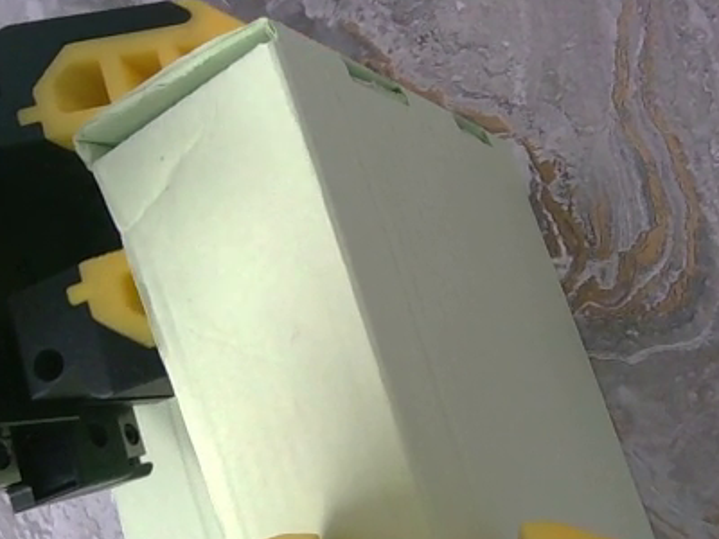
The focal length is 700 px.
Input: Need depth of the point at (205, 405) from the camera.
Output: About 104 mm.
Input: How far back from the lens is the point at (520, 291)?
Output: About 146 mm.
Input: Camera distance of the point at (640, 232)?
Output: About 163 mm.
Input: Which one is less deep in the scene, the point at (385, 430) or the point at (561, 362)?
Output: The point at (385, 430).
